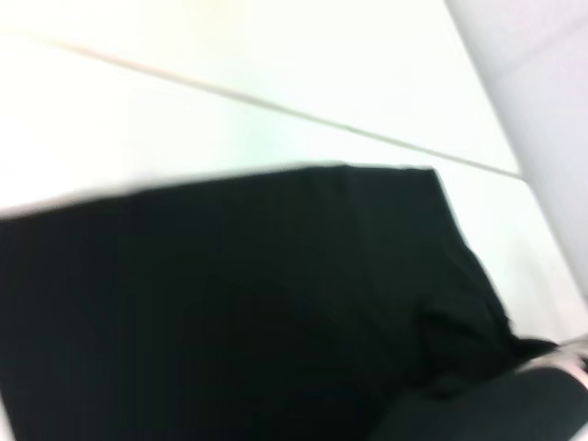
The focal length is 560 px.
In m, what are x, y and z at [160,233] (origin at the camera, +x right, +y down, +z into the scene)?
(-0.075, 0.006, 0.331)

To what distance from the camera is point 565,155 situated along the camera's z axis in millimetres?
893

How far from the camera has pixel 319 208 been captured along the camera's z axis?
0.45 meters

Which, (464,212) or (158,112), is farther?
(464,212)

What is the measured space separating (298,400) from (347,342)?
69 millimetres

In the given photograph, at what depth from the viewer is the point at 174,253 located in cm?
33.1

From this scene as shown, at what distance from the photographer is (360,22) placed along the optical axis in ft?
2.25

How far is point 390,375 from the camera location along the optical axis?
16.48 inches

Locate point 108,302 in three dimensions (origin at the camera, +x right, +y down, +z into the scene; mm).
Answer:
(-92, 40, 289)

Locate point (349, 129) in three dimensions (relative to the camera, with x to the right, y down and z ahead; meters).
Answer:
(0.061, -0.094, 0.554)

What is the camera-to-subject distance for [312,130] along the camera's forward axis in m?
0.51

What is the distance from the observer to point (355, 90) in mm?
599

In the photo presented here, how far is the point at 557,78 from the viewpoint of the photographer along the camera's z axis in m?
0.90

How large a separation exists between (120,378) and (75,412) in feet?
0.09

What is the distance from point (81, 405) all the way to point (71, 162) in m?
0.13

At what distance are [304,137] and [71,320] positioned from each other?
0.28 m

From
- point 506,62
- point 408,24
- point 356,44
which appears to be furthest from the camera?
point 506,62

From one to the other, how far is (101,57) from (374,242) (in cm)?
26.1

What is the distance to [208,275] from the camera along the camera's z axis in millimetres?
342

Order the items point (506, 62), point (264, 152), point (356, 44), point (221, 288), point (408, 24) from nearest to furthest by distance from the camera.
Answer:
1. point (221, 288)
2. point (264, 152)
3. point (356, 44)
4. point (408, 24)
5. point (506, 62)

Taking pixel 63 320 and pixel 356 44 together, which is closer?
pixel 63 320

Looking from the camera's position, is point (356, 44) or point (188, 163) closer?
point (188, 163)

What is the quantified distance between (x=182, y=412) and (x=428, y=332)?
0.26 m
